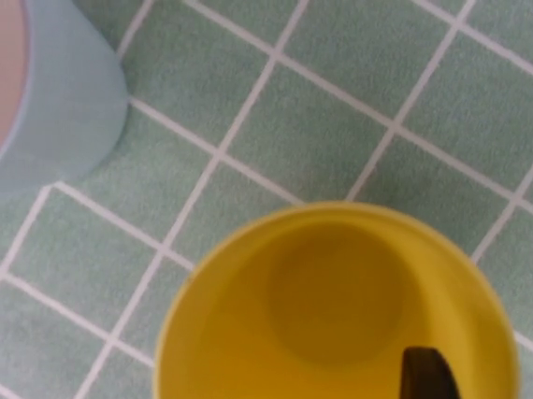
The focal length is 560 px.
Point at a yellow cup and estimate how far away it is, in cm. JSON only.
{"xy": [318, 308], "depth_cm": 21.1}
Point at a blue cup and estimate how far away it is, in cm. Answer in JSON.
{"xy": [66, 104], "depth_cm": 14.8}
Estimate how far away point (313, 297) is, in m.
0.21
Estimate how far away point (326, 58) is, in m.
0.21
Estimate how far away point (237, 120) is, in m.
0.21
